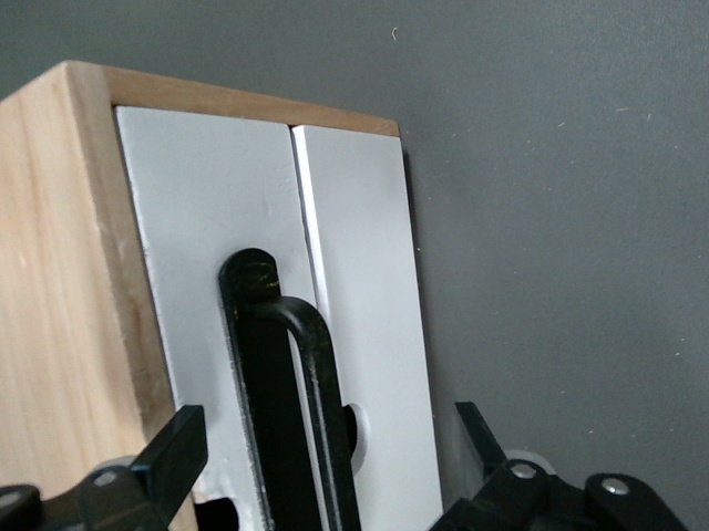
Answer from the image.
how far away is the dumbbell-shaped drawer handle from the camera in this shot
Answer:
Not in this picture
Find the handle and give the pixel.
Answer:
[316, 410]
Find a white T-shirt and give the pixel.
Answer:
Not in the image
